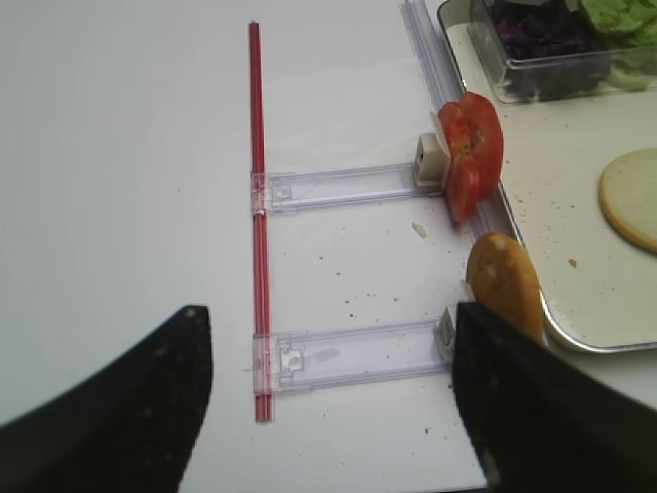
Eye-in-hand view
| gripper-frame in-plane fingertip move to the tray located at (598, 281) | right: 0.189 m; down: 0.097 m |
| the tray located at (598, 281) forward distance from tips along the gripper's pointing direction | 0.210 m |
